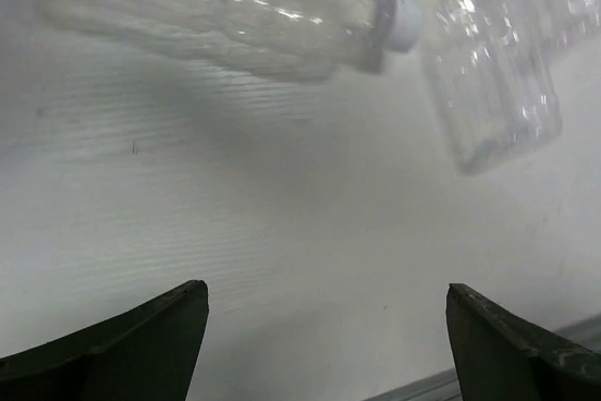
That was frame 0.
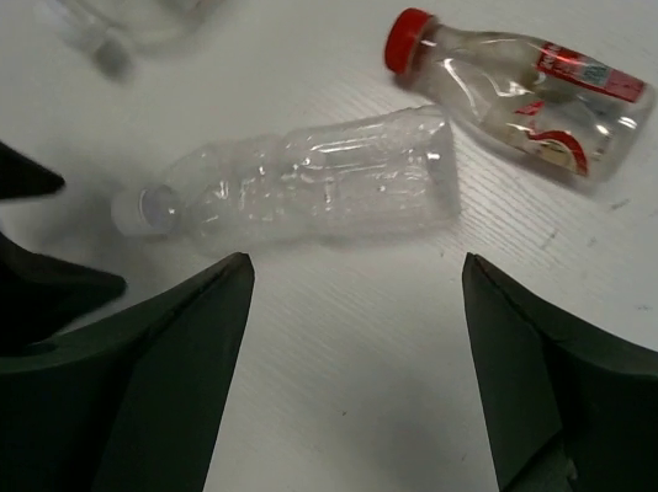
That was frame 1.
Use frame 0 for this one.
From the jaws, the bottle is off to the right as seen in the photo.
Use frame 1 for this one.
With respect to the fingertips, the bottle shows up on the right side of the frame.
